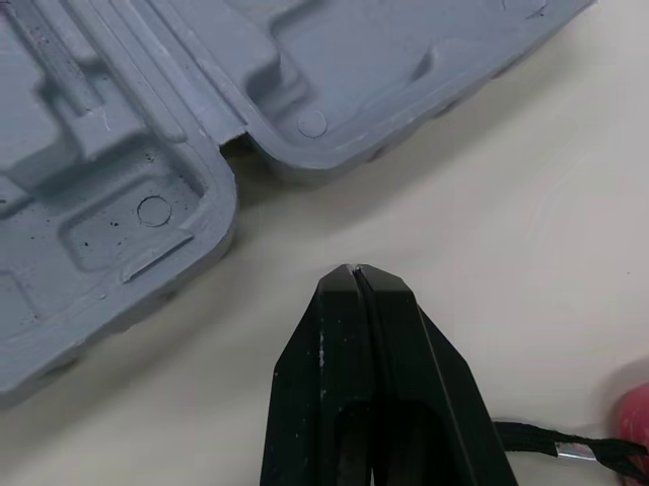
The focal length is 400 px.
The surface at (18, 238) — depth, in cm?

About 9.2 centimetres

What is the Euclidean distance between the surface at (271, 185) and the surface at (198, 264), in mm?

About 35 millimetres

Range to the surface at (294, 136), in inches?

About 4.0 inches

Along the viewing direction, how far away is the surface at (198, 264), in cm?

About 7.9 centimetres

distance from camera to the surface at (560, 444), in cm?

About 10.0 centimetres

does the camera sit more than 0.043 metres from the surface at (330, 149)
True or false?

True

